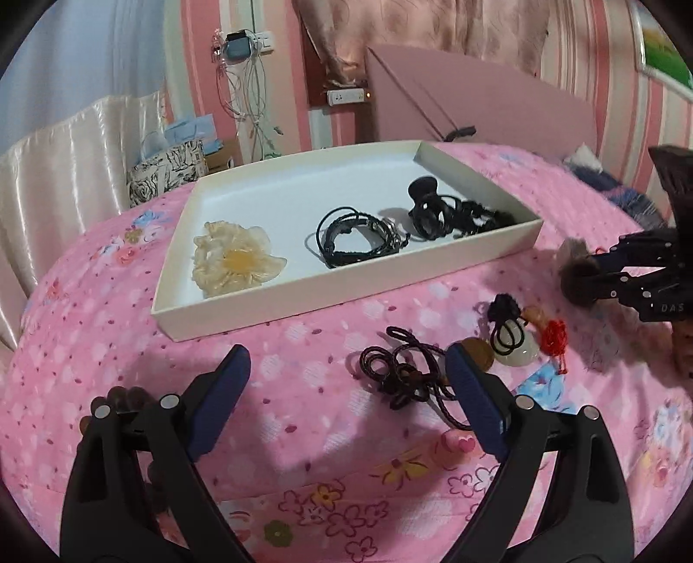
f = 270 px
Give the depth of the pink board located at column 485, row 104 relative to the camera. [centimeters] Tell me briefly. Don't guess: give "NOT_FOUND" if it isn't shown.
Approximately 94.8 centimeters.
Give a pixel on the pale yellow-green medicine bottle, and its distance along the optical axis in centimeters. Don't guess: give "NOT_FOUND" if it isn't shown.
NOT_FOUND
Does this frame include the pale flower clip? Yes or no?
Yes
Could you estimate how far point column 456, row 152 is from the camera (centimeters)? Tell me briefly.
About 40.5 centimeters from the camera.
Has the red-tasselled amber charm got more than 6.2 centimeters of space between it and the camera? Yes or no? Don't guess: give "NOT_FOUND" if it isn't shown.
Yes
